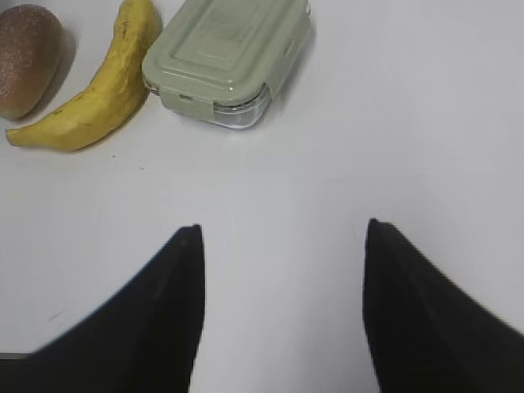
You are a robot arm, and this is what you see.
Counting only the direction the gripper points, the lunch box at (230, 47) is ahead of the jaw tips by 12.0 in.
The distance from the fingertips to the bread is 15.1 in.
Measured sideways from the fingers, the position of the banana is 5.6 in to the left.
